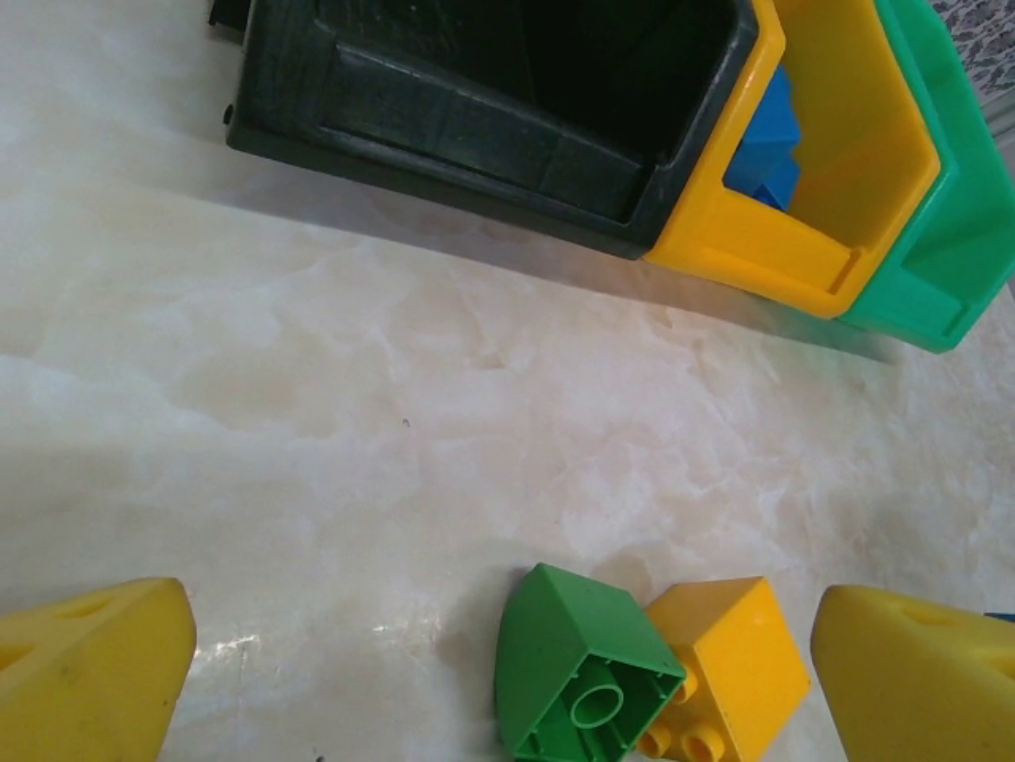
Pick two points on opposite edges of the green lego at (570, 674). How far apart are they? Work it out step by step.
True span ≈ 4.0 cm
Opposite edges: (499, 651), (664, 706)
Span in pixels = √((664 − 499)² + (706 − 651)²) = 174 px
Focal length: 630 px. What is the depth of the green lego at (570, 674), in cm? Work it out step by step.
Depth = focal length × true span ÷ span in pixels = 630 × 4.0 ÷ 174 = 14.5 cm
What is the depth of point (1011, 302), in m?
0.564
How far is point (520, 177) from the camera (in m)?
0.156
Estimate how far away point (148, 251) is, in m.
0.132
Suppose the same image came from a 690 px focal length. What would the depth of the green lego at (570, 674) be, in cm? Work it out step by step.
Depth = focal length × true span ÷ span in pixels = 690 × 4.0 ÷ 174 = 15.9 cm
